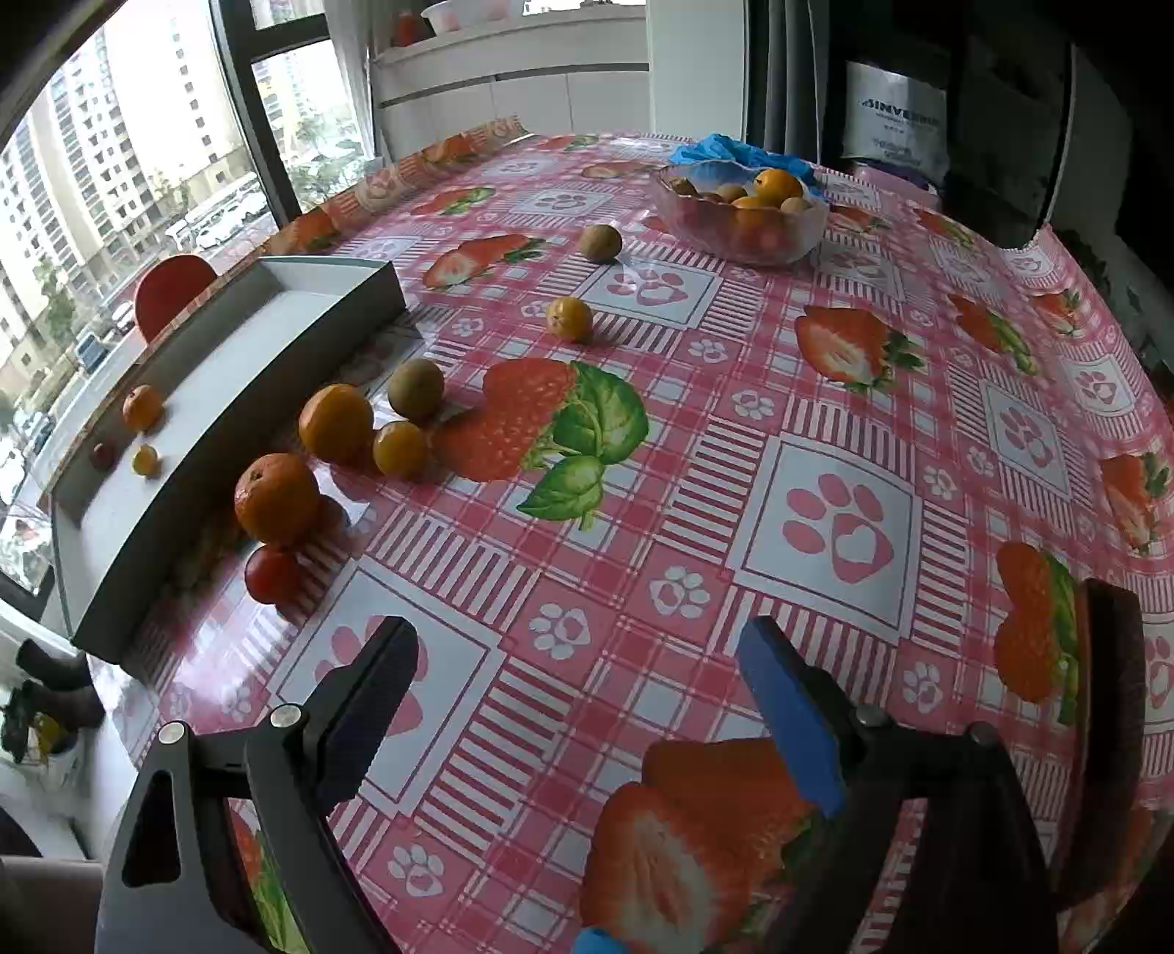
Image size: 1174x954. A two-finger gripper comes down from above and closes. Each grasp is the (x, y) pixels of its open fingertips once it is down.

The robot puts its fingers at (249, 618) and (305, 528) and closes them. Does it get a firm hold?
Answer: No

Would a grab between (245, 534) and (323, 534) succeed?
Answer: Yes

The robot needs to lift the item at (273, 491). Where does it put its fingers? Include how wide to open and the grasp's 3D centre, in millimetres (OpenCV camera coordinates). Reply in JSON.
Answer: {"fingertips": [[240, 533], [324, 543]], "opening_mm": 56, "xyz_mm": [-127, 15, 162]}

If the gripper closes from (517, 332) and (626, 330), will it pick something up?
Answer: Yes

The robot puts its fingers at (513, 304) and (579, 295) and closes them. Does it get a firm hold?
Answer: No

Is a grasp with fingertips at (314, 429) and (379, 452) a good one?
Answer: Yes

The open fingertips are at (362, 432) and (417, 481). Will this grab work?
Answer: No

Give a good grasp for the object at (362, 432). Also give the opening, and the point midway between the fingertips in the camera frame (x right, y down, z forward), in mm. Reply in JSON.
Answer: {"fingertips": [[303, 451], [395, 423]], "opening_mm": 52, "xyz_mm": [-106, -30, 189]}

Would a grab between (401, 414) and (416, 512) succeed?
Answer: No

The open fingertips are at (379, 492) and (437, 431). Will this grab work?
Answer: Yes

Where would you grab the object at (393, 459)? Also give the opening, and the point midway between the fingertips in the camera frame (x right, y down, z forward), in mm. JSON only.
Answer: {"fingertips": [[362, 489], [451, 431]], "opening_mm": 45, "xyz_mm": [-71, -18, 181]}

